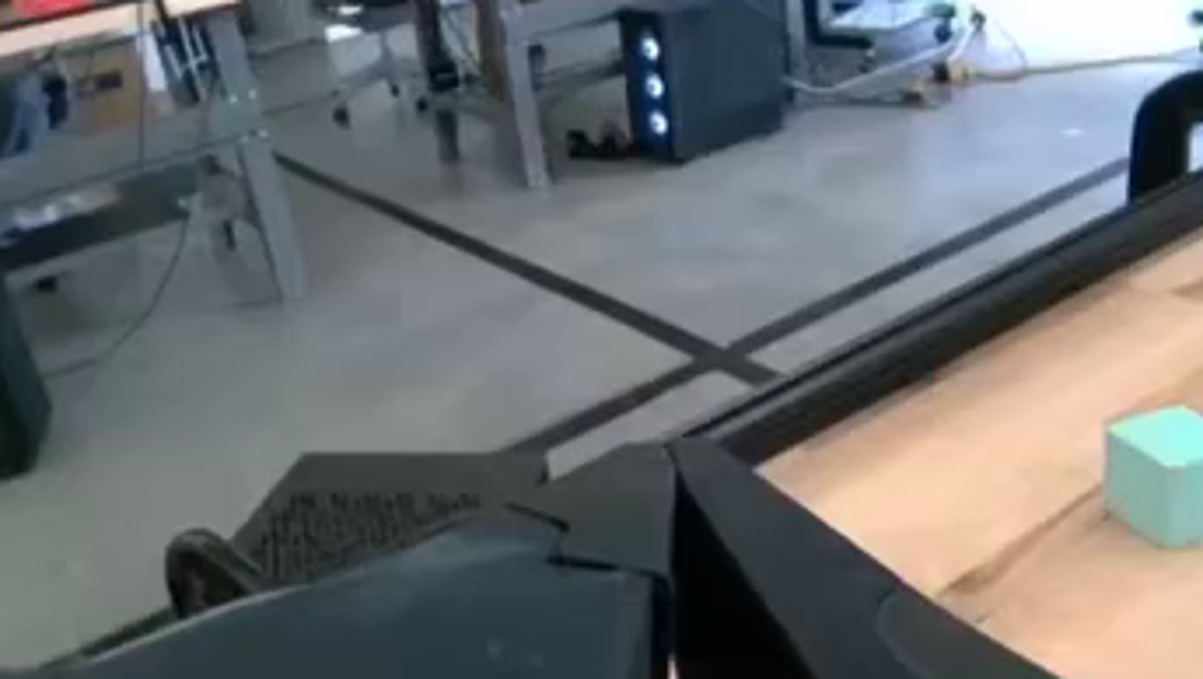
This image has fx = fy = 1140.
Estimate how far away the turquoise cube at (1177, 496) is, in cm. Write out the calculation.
Physical span ≈ 4.2 cm
Edges: (1169, 411), (1182, 544)
Span in the image = sqrt((1182 - 1169)^2 + (544 - 411)^2) = 134 px
Distance = focal length * physical span / span in the image = 1140 * 4.2 / 134 = 35.7 cm
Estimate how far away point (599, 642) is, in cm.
6.1
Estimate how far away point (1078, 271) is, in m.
0.530
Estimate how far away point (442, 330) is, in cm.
263.1
